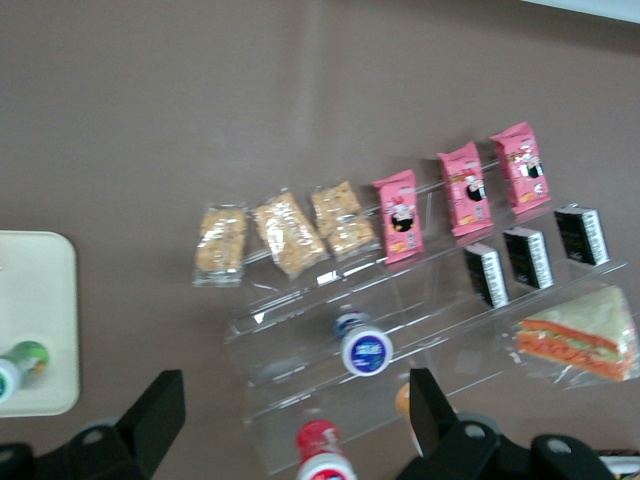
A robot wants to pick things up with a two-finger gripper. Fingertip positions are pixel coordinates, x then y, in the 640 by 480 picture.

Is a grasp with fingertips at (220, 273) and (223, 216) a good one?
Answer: No

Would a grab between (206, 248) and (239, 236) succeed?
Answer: No

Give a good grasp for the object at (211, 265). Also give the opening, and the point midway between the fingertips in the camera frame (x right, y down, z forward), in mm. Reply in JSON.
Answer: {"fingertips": [[193, 241], [251, 248]], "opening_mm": 82, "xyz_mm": [-145, 6, 550]}

